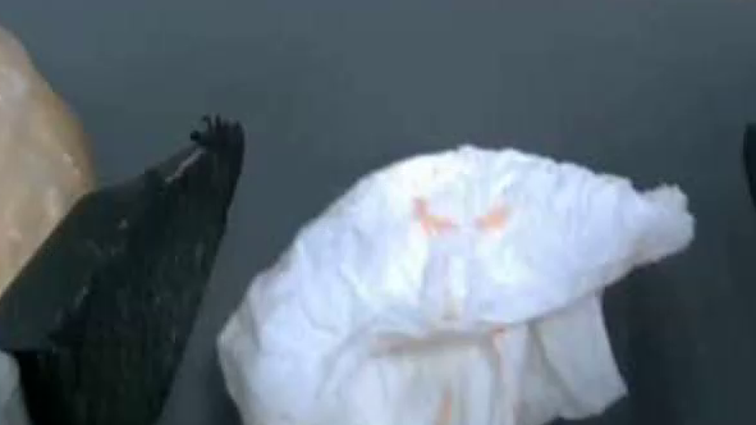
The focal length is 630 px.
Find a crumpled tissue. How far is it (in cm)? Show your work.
Position in the image: (452, 321)
Edges: (286, 251), (619, 398)
Size in pixels = √((619 − 286)² + (398 − 251)²) = 364 px
Physical size ≈ 6.1 cm
Depth = focal length × physical size / size in pixels = 630 × 6.1 / 364 = 10.6 cm
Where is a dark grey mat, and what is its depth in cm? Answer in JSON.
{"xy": [374, 28], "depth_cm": 19.0}
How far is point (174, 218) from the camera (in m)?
0.103
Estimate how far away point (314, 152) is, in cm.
16.0
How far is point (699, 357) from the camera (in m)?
0.140
